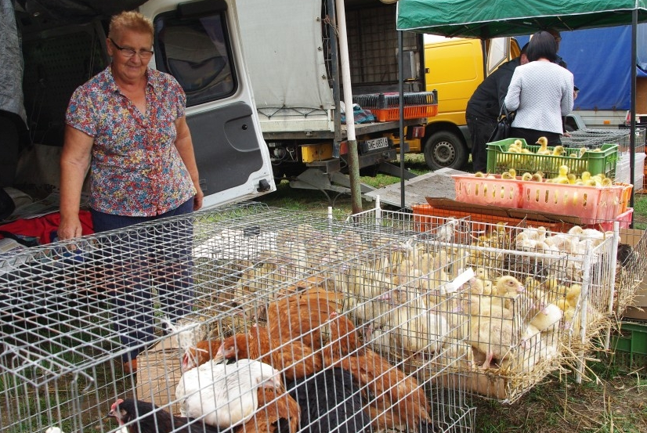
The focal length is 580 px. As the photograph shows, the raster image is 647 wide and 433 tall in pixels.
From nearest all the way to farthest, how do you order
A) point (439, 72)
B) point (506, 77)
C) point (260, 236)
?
point (260, 236) → point (506, 77) → point (439, 72)

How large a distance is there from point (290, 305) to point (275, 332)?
111mm

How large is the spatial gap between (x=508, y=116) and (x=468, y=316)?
4052 mm

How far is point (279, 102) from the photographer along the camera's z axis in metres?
7.87

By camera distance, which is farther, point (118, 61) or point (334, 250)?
point (118, 61)

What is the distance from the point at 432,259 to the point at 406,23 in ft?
15.6

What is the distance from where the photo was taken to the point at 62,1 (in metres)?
4.17

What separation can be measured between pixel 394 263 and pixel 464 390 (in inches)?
27.8

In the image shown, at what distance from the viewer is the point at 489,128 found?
23.1 ft

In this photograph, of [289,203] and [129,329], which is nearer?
[129,329]

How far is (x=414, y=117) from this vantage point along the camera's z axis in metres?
8.81

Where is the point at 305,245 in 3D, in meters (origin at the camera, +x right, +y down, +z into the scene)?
(-0.07, 0.12, 2.38)

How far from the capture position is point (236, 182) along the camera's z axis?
14.9 ft

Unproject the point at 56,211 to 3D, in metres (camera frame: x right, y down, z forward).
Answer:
(-2.09, -0.04, 4.53)

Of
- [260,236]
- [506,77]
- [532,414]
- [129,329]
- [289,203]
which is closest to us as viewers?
[129,329]

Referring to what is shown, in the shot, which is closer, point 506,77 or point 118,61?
point 118,61

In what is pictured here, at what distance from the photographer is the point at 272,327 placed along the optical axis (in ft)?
6.75

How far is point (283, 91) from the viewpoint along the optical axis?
25.6 ft

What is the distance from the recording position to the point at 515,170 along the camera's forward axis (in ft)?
14.6

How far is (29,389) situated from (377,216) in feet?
6.44

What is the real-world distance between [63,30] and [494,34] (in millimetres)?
6228

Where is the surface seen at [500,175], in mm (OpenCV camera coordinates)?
(1306, -308, 4337)

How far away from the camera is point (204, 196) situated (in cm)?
445
